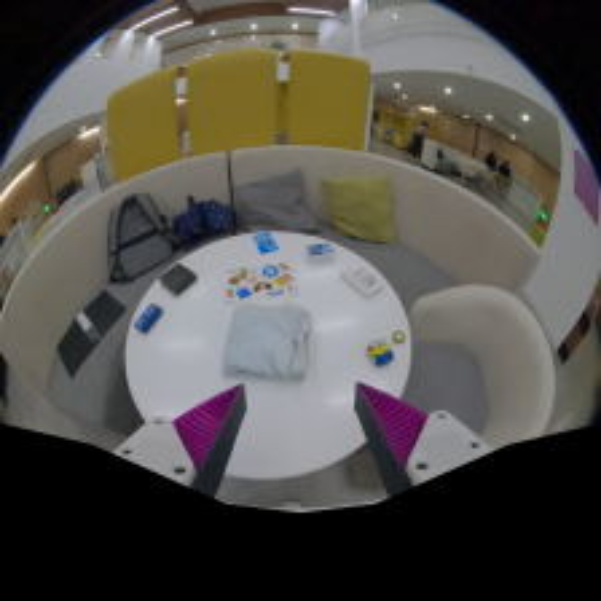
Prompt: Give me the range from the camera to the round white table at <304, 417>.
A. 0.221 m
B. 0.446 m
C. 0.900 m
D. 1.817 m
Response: B.

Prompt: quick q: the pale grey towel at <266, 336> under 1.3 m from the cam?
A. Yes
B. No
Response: A.

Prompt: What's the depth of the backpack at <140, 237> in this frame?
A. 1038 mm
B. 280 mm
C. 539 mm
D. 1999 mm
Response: A.

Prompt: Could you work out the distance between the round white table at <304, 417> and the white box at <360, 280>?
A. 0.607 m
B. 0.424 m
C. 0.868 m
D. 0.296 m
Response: B.

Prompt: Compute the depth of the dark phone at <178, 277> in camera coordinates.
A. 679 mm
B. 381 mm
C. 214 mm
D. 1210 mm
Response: A.

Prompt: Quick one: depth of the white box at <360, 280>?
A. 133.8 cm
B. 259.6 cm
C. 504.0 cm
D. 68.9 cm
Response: D.

